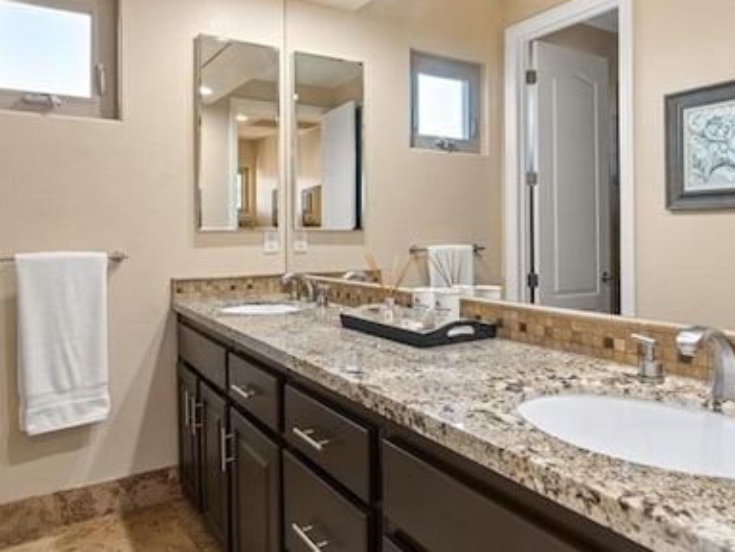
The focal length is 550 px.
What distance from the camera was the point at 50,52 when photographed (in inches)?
84.3

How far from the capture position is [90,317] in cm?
217

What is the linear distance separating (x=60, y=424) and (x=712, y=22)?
2379 millimetres

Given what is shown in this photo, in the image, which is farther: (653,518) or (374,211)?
(374,211)

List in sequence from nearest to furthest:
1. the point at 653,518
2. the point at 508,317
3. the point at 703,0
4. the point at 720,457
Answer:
the point at 653,518
the point at 720,457
the point at 703,0
the point at 508,317

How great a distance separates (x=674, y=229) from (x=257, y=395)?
1.09m

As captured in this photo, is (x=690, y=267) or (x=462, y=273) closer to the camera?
(x=690, y=267)

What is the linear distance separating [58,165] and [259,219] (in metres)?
0.86

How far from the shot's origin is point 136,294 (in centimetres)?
233

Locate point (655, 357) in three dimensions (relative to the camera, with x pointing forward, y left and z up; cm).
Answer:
(116, -59, -16)

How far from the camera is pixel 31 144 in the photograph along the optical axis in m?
2.08

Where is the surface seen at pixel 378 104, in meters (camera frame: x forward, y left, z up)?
(1.99, -0.04, 0.64)

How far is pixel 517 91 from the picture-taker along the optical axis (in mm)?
1467

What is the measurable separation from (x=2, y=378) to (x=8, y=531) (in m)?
0.57

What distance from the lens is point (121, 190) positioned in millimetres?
2265

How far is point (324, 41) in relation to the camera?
2.34 meters

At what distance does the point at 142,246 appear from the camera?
7.64 ft

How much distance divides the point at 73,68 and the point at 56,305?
98cm

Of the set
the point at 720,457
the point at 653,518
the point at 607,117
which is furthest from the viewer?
the point at 607,117

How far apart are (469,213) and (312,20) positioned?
136cm

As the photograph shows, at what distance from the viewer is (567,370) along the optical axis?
1182mm

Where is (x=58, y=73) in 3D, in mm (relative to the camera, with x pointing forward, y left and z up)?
(2158, 1263, 827)

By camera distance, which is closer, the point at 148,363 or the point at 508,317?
the point at 508,317
